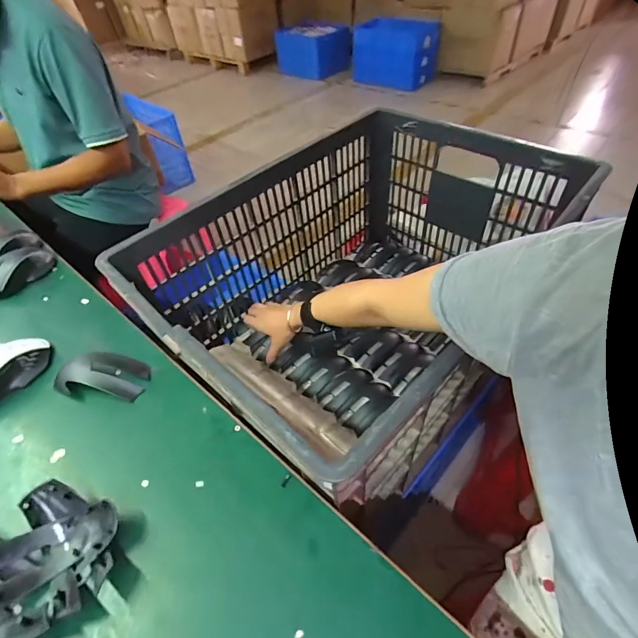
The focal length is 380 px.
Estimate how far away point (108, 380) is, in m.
0.46
